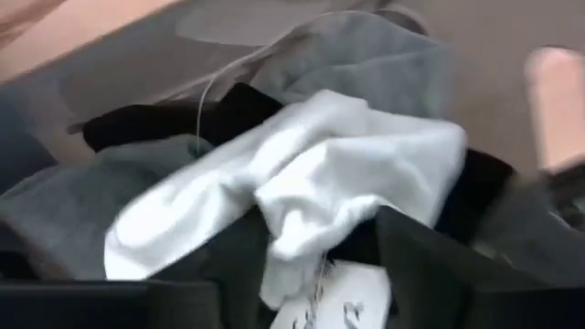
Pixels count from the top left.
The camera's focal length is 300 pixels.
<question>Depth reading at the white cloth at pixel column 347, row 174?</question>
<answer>From where the picture was taken, the white cloth at pixel column 347, row 174 is about 10.2 centimeters away.</answer>
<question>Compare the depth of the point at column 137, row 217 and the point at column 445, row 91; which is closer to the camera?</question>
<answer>In this photo, of the point at column 137, row 217 and the point at column 445, row 91, the one closer to the camera is the point at column 137, row 217.</answer>
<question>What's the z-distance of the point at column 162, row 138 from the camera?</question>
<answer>Relative to the camera, the point at column 162, row 138 sits at a depth of 14.8 centimeters.</answer>
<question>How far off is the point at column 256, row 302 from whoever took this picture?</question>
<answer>Measured from the camera, the point at column 256, row 302 is 8.3 centimeters away.</answer>
